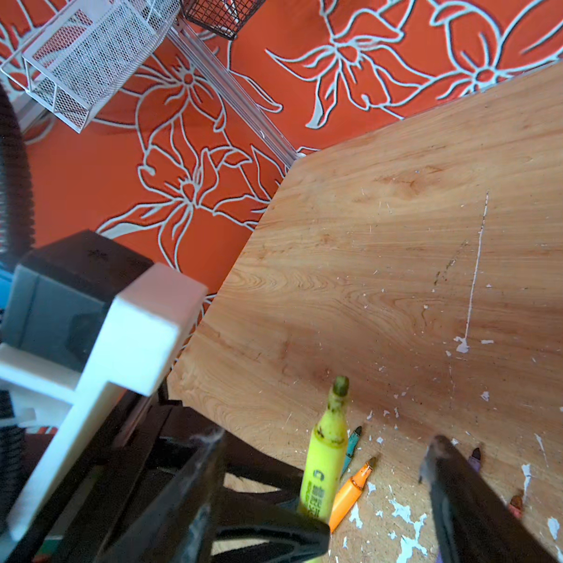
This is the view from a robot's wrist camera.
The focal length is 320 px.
In the camera image, which side of the green pen seen at [357, 432] is the hand on: right or left?
a: left
b: right
-> a
Which lateral direction increases the gripper's distance from the orange pen seen at [351, 491]?
a: left
b: right
-> a
